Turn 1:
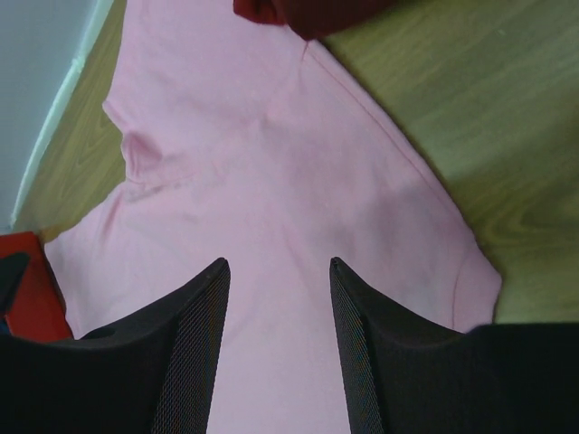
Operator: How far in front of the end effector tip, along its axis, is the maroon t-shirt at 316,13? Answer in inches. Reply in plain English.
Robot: About 3.7 in, forward only.
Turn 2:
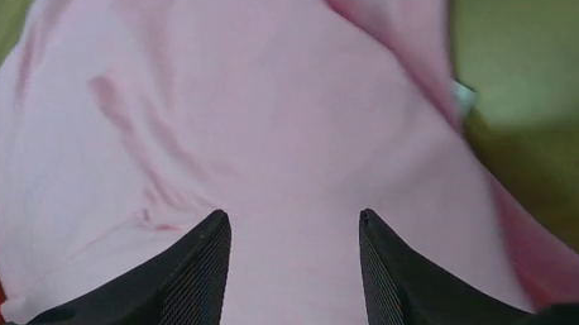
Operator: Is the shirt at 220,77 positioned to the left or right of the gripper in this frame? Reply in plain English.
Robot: Left.
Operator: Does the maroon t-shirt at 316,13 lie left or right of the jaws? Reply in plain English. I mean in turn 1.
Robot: That's right.
